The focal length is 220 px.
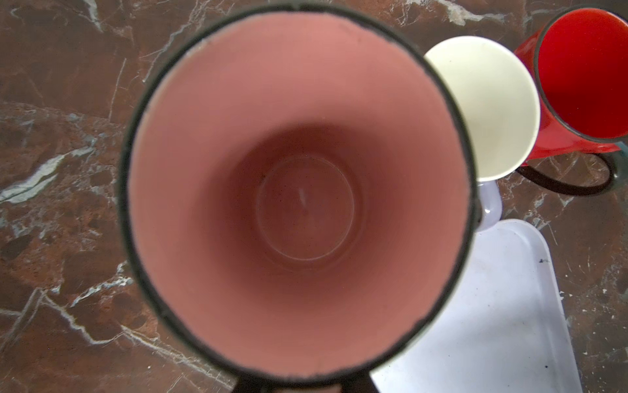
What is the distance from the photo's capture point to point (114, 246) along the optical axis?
0.203 metres

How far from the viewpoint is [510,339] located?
0.212m

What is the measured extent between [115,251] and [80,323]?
0.213 feet

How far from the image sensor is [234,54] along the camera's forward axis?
60 mm

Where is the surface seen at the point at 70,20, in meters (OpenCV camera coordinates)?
(-0.238, -0.160, 0.216)

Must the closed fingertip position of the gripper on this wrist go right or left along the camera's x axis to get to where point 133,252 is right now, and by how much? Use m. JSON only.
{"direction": "left", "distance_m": 0.043}

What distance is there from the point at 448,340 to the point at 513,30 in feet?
1.020

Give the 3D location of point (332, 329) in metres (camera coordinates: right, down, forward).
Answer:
(0.006, 0.039, 0.068)

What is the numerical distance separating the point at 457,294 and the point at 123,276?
0.314 m

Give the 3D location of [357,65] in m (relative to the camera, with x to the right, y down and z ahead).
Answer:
(0.013, -0.035, 0.063)

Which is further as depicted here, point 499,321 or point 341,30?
point 499,321

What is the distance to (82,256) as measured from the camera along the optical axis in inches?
7.91

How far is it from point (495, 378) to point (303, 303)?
24.6 centimetres

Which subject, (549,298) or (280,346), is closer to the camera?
(280,346)

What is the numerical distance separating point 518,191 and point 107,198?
405mm

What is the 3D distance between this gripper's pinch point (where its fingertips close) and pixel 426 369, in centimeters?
18.5

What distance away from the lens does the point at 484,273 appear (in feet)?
0.705

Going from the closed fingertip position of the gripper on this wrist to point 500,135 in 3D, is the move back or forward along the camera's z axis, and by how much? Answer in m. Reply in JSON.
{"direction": "forward", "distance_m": 0.058}

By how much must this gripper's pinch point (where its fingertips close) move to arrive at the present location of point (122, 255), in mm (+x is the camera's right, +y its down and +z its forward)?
(-175, 1, 109)

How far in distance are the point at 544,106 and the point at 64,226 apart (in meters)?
0.390

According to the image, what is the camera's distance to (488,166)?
0.141 meters

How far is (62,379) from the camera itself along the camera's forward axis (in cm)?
19.3

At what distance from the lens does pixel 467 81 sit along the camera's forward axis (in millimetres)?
159

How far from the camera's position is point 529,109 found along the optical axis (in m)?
0.142

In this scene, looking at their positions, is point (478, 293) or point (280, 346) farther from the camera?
point (478, 293)
